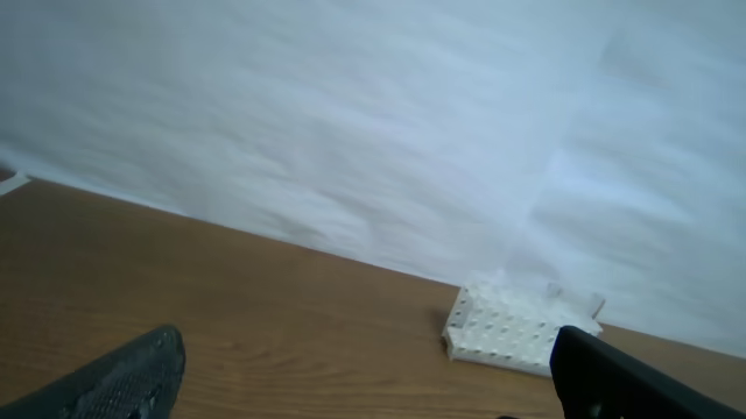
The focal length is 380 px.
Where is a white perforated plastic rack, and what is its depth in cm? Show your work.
Pixel: (508, 318)
Endpoints: (515, 369), (529, 289)
Size in pixels = √((529 - 515)² + (369 - 289)²) = 81 px
Physical size ≈ 10.8 cm
Depth = focal length · physical size / size in pixels = 380 · 10.8 / 81 = 50.7 cm
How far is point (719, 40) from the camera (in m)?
0.542
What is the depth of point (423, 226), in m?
0.650
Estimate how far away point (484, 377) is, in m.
0.477
